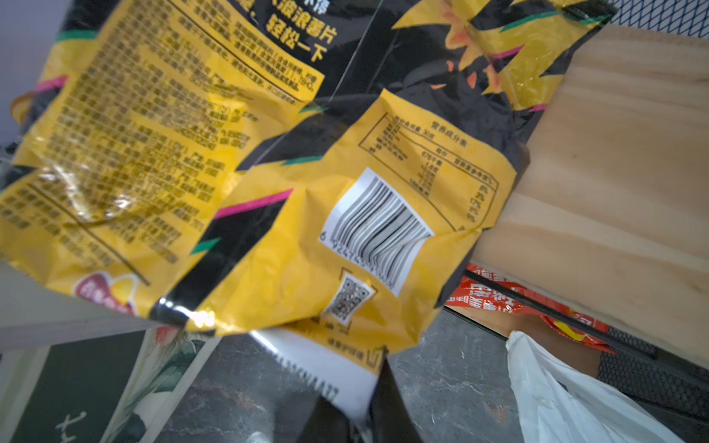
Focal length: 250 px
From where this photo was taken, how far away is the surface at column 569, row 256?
Roughly 0.103 meters
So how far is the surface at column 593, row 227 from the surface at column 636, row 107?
Roughly 0.067 meters
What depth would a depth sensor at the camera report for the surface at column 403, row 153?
Roughly 0.093 meters
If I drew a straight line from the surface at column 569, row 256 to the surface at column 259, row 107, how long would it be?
Roughly 0.134 meters
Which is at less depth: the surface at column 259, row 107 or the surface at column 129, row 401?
The surface at column 259, row 107
